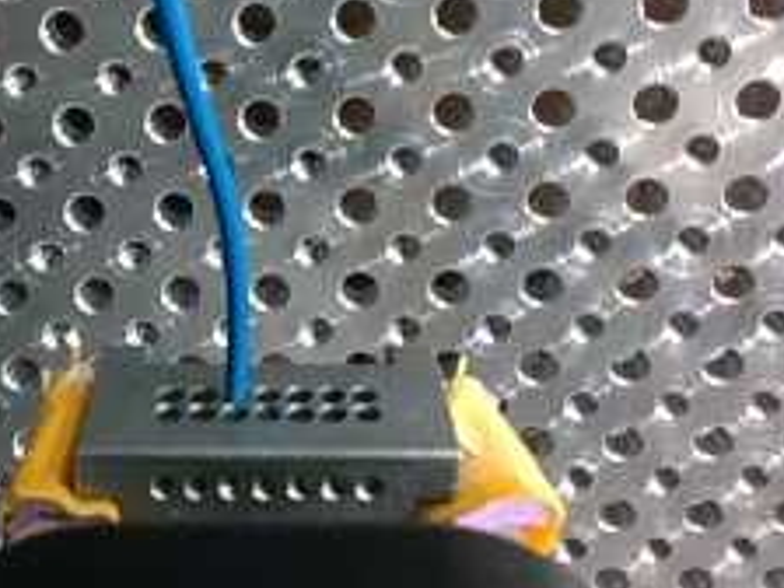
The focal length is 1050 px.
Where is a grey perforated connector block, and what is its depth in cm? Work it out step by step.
Position in the image: (334, 449)
Edges: (82, 435), (453, 435)
Size in the image = 453 - 82 = 371 px
Physical size ≈ 4.3 cm
Depth = focal length · physical size / size in the image = 1050 · 4.3 / 371 = 12.2 cm
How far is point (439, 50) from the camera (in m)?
0.214
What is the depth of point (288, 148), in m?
0.224
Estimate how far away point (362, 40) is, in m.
0.215
